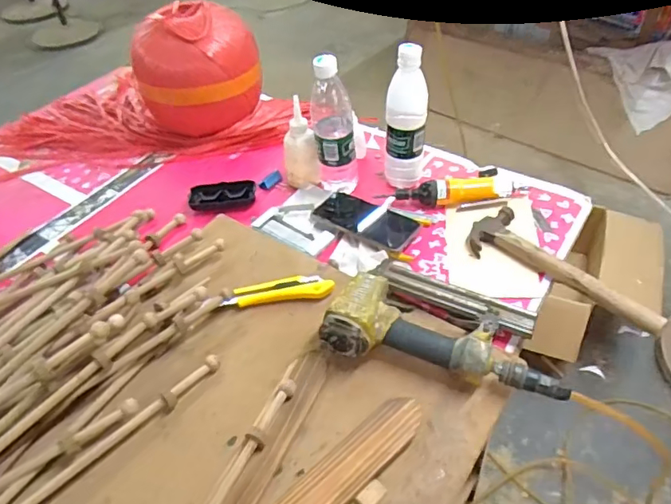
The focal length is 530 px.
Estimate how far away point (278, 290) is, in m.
0.71
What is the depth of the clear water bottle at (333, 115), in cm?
82.9
